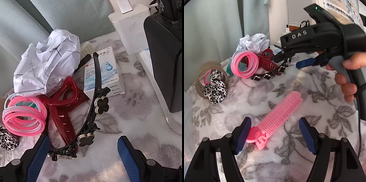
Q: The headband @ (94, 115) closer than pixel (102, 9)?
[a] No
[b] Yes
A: [b] Yes
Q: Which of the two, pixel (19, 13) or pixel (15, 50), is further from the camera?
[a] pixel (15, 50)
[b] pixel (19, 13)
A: [a] pixel (15, 50)
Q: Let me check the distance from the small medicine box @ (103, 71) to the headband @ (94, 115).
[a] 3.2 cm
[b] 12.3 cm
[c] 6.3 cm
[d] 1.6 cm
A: [c] 6.3 cm
